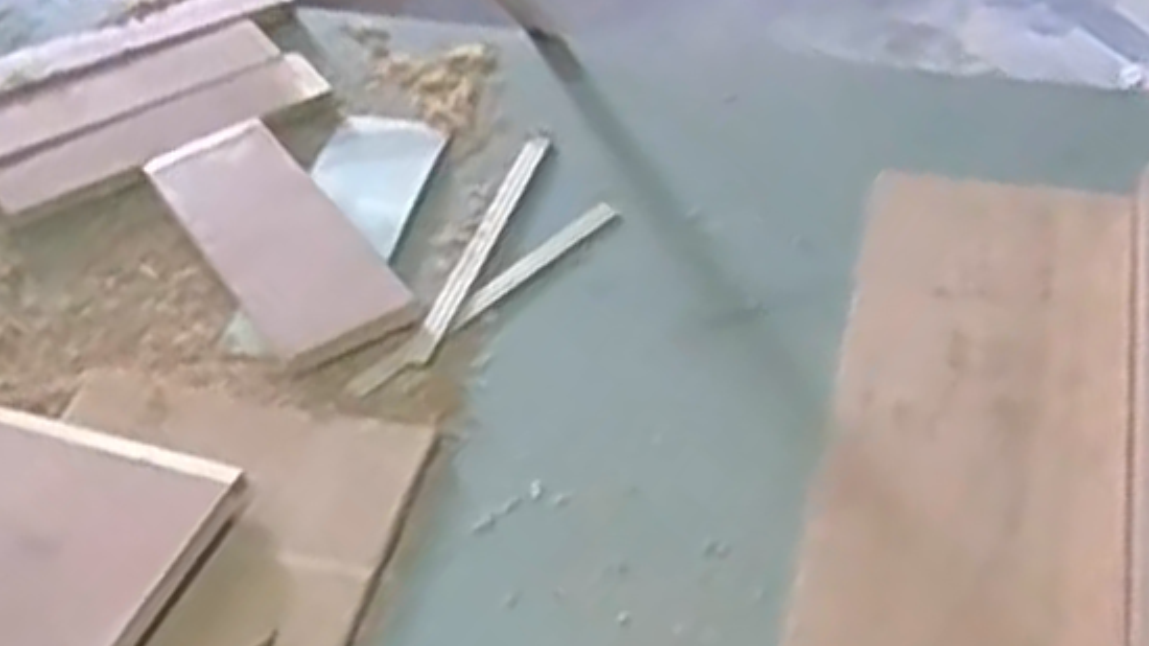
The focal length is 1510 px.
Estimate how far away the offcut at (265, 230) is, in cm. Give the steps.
Endpoints: (210, 135), (356, 349)
Actual span ≈ 17.4 cm
Span in the image = √((356 − 210)² + (349 − 135)²) = 259 px
Distance from the camera = focal length × actual span / span in the image = 1510 × 17.4 / 259 = 101.4 cm
